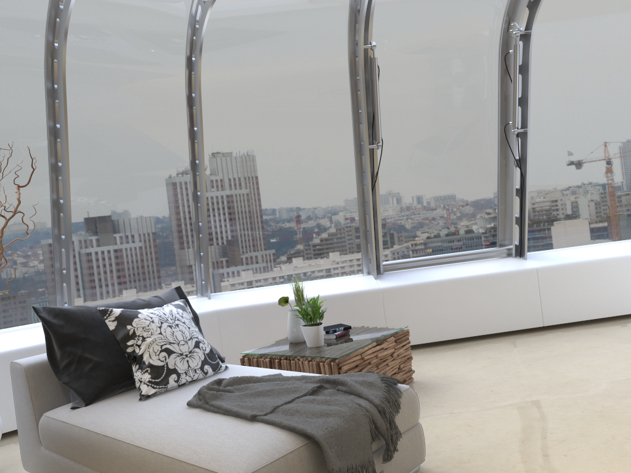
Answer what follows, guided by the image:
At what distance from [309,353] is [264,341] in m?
1.47

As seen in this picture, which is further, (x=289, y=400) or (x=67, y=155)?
(x=67, y=155)

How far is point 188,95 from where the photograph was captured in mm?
4940

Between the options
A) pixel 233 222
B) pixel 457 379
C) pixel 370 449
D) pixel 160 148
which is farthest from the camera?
pixel 233 222

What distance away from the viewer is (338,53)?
5010 millimetres

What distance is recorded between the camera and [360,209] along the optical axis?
5432mm

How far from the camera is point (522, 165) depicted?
5313 millimetres

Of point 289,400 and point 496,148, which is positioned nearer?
point 289,400

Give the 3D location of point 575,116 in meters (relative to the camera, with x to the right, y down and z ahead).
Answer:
(2.61, -1.21, 5.48)

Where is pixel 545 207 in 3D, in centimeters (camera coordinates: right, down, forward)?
(240, -30, 572)

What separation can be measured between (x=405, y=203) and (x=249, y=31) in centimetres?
222

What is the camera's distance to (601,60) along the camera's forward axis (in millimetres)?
5356

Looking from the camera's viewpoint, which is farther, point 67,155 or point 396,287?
point 396,287

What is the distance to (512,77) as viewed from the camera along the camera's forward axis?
5018 mm

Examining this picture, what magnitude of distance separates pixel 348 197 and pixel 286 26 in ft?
5.55

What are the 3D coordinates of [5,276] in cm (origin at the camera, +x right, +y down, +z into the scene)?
(-247, 32, 436)

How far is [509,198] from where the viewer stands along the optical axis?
5.47 meters

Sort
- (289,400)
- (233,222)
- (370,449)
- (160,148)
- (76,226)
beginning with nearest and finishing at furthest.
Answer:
(370,449)
(289,400)
(76,226)
(160,148)
(233,222)

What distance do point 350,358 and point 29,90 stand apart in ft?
10.3

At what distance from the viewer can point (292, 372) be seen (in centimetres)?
310

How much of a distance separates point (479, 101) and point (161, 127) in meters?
3.03

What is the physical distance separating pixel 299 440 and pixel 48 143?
3385 mm

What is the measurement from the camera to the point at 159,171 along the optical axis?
195 inches
